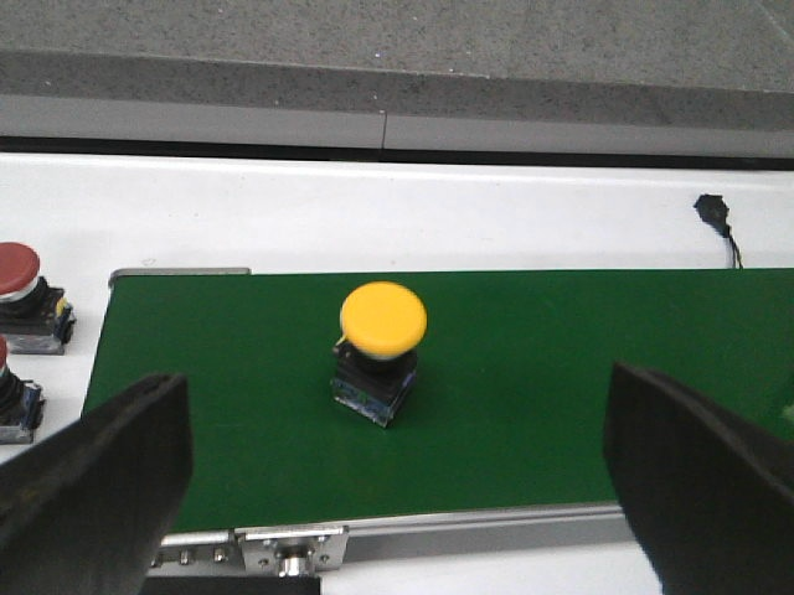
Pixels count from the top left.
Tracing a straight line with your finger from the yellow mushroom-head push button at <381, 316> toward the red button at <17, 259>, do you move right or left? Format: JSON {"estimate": "left"}
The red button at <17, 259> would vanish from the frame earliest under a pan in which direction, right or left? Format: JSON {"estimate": "right"}
